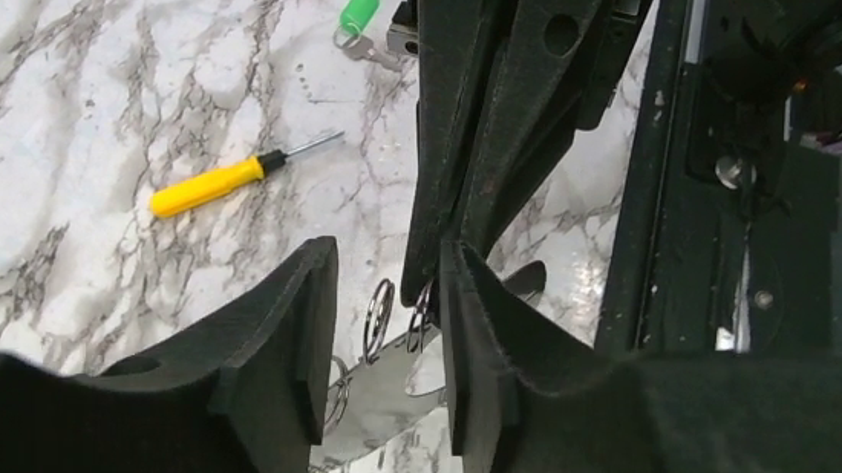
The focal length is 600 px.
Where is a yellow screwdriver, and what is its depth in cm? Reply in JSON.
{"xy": [218, 182], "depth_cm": 42.8}
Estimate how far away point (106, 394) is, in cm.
4.2
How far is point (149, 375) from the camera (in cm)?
6.6
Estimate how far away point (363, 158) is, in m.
0.457
